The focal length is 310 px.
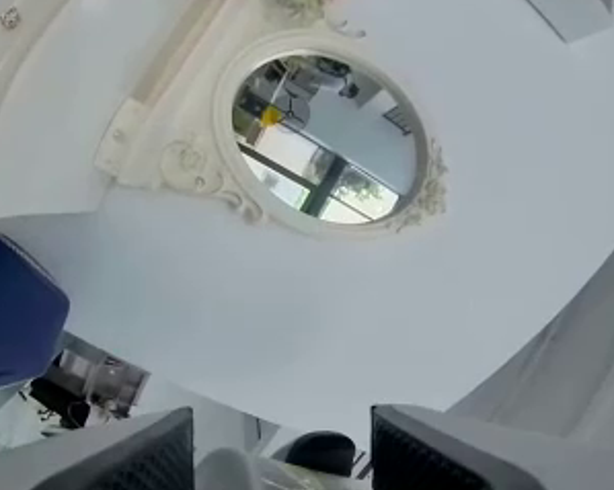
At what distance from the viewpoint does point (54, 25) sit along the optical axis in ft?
0.940

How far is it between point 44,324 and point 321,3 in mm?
1030

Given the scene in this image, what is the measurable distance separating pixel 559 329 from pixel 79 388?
590.0cm

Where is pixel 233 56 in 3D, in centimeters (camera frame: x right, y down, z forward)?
(-17.8, -47.9, 70.3)

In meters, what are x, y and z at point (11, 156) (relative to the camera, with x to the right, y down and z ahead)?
(-0.429, -0.138, 0.333)

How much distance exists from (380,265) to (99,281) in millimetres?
793

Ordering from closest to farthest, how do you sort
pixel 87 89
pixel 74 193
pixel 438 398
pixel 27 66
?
pixel 27 66, pixel 87 89, pixel 74 193, pixel 438 398

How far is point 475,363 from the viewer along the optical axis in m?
1.046

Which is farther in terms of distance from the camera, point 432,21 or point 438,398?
point 438,398

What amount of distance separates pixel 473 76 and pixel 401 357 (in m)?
0.916

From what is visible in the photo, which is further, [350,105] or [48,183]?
[350,105]

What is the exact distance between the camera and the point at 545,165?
3.156ft

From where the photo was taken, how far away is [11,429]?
221.6 cm

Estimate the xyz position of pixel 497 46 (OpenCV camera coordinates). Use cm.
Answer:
(64.0, -66.0, 86.0)

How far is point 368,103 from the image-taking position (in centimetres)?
84.5

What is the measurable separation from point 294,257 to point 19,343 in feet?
2.480

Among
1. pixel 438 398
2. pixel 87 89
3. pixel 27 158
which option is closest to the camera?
pixel 27 158

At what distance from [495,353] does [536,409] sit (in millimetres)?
3463

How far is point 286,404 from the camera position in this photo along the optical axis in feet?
3.029

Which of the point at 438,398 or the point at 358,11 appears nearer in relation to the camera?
the point at 358,11

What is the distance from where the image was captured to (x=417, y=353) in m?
0.974

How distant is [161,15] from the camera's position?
0.511 metres

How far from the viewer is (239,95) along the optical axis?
0.764m
